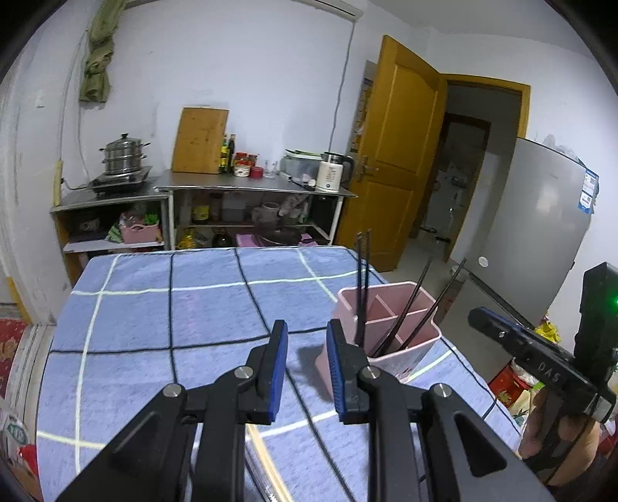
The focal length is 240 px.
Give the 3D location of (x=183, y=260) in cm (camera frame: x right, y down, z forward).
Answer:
(-28.4, -1.1, 50.2)

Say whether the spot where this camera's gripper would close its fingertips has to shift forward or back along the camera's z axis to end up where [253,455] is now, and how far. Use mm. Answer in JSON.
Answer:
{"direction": "forward", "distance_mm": 75}

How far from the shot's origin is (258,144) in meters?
1.459

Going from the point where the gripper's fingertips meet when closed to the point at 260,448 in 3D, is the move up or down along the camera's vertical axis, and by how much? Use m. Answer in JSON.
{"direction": "down", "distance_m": 0.181}

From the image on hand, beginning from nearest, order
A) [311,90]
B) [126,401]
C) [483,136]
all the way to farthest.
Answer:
[126,401] → [311,90] → [483,136]

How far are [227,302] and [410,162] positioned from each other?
1.768m

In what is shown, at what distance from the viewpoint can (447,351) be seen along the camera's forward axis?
401mm

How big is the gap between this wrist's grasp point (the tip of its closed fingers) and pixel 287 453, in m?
0.208

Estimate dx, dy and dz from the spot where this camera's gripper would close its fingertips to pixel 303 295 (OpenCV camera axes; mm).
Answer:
(-4, 28, 365)

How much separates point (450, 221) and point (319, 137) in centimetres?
308.0

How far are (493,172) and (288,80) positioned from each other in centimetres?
243.8

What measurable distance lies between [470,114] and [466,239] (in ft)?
5.518

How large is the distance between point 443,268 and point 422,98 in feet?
6.595

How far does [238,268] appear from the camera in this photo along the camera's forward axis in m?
0.529

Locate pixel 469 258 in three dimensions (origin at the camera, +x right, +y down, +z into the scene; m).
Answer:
(2.060, -0.091, 2.487)

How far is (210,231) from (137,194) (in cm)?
67.7

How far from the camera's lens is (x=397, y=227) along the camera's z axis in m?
1.935

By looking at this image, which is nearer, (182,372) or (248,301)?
(182,372)

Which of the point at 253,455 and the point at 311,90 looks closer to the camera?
the point at 253,455

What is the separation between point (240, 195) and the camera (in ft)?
4.864

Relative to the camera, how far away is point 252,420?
65mm

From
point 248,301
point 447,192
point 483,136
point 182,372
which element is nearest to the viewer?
point 182,372

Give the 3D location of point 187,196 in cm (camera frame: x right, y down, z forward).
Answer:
(-72.8, -42.3, 129.3)

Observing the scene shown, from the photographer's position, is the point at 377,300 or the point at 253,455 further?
the point at 377,300

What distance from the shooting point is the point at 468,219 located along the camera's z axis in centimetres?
242.6

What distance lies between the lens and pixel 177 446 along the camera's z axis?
0.144 ft

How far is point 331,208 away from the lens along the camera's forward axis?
159.6 cm
